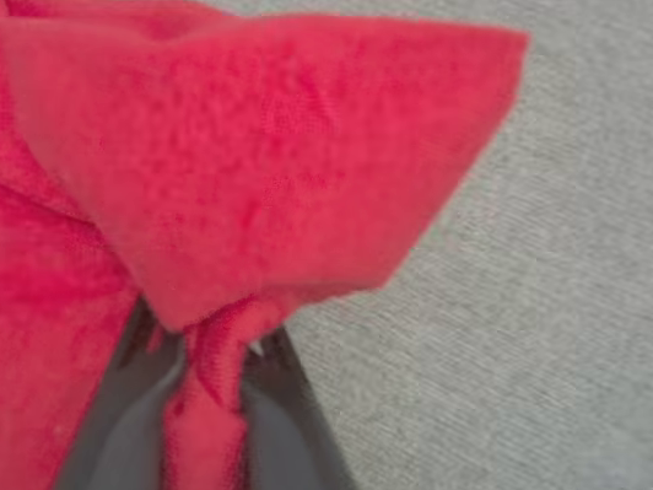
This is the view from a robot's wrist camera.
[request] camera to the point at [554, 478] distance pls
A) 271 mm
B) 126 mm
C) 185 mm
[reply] C
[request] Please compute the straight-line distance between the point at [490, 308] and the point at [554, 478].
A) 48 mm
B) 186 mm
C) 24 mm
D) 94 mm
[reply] A
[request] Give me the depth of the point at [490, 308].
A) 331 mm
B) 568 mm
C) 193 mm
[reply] C
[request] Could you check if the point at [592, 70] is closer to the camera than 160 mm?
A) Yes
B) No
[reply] B
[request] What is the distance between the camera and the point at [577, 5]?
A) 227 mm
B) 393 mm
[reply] A
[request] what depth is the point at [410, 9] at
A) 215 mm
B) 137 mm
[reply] A
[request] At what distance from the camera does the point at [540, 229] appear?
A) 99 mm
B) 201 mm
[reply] B
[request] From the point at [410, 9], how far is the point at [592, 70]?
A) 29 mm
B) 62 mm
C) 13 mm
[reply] B
